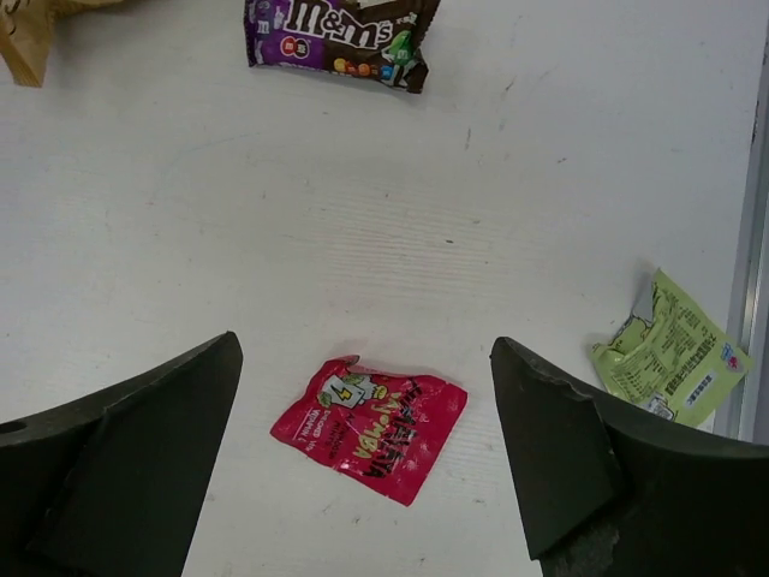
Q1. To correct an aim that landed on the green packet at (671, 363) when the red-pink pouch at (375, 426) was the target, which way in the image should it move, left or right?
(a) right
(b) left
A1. (b) left

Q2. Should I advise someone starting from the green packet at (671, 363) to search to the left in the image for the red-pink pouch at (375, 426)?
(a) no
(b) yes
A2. (b) yes

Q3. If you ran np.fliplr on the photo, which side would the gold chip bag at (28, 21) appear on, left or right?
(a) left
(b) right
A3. (b) right

